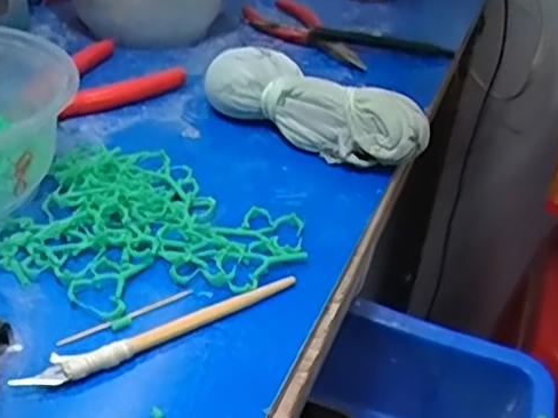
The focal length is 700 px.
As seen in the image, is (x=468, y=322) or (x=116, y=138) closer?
(x=116, y=138)

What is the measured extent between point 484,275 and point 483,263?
0.080 ft

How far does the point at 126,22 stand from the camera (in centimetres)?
48.4

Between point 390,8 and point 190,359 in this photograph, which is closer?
point 190,359

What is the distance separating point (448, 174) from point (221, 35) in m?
0.453

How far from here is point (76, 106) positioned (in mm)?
417

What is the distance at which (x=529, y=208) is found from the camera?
1.012 meters

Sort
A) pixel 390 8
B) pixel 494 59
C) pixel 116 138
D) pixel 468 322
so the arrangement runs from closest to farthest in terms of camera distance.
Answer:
pixel 116 138, pixel 390 8, pixel 494 59, pixel 468 322

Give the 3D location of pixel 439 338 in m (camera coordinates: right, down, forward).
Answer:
(0.089, 0.072, 0.386)

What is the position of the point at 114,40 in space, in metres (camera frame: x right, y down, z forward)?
(-0.115, -0.118, 0.491)

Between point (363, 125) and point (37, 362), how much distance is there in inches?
8.19

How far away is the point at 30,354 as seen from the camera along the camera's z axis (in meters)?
0.273

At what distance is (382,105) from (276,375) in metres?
0.173

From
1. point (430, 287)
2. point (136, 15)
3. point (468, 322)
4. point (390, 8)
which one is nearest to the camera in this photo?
point (136, 15)

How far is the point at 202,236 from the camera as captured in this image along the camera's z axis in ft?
1.084

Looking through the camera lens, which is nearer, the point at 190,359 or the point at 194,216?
the point at 190,359

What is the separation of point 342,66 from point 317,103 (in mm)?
127

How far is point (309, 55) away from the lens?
1.720 ft

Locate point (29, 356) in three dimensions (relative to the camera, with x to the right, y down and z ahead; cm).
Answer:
(-9.7, 5.7, 27.2)

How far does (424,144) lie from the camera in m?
0.396

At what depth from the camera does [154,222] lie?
1.094 ft

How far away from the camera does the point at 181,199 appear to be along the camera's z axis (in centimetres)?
35.4

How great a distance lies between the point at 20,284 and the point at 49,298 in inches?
0.62
